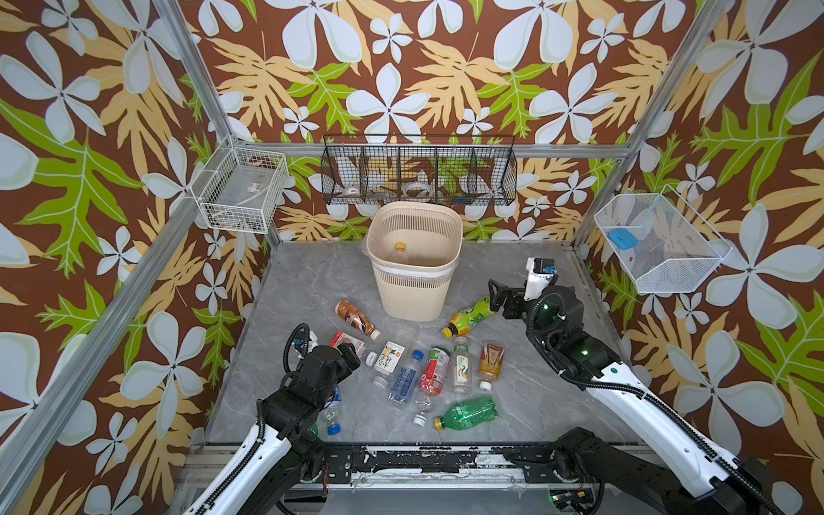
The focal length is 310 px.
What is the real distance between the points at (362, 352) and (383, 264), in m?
0.286
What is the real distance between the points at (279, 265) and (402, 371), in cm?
62.8
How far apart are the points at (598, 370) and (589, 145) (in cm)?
73.6
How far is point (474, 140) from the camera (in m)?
0.940
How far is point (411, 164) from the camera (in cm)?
96.5
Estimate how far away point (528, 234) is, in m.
1.242
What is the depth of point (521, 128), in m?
0.906
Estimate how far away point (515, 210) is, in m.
1.149
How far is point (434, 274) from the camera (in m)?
0.799
